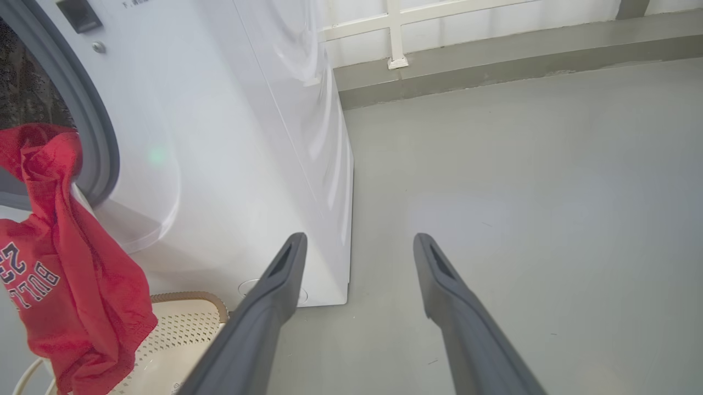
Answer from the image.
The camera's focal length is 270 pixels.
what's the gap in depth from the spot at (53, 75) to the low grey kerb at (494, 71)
59.8 cm behind.
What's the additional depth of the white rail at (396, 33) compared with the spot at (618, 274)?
Estimated 42.8 cm.
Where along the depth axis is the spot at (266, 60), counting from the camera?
Close to 22.9 cm.
